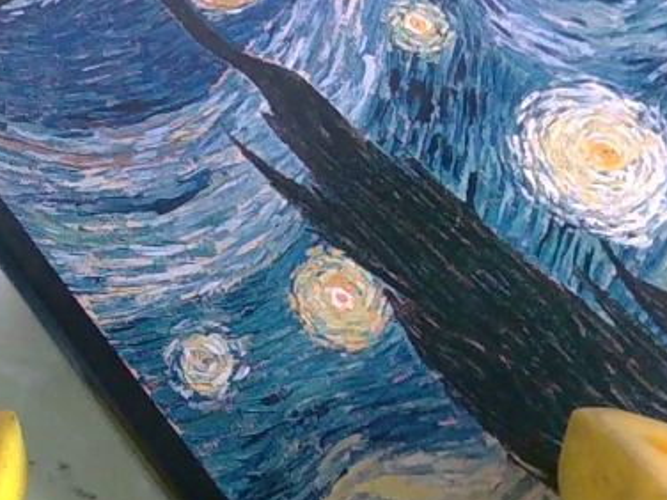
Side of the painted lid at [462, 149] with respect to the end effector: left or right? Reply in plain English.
With the gripper as reference, the painted lid at [462, 149] sits to the right.
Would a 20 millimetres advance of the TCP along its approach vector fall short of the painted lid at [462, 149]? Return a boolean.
True
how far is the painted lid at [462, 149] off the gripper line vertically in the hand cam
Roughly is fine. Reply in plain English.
In the wrist camera image, the vertical offset of the painted lid at [462, 149] from the gripper's pointing line is 20 millimetres up.
